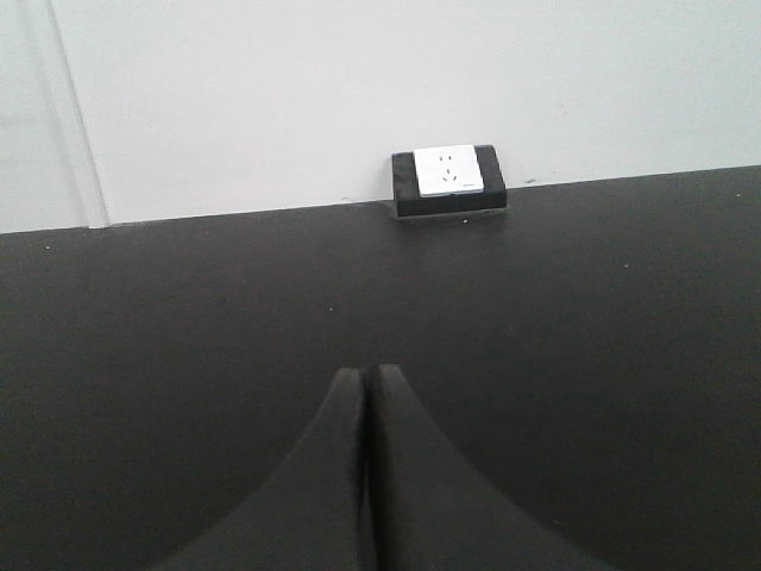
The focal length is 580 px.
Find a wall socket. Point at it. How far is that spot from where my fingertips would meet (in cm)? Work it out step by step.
Where the fingertips would meet: at (368, 404), depth ≈ 12.0 cm
Wall socket: at (447, 169), depth ≈ 80.2 cm
Ahead = object depth - fingertip depth = 80.2 - 12.0 = 68.2 cm
Right of the fingertips ≈ 11.0 cm
Down from the fingertips ≈ -15.2 cm
Total distance = √(ahead² + right² + down²) = √(68.2² + 11.0² + (-15.2)²) = 70.7 cm
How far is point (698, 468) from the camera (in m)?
0.32
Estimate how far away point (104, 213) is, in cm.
85.1
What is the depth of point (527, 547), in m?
0.06
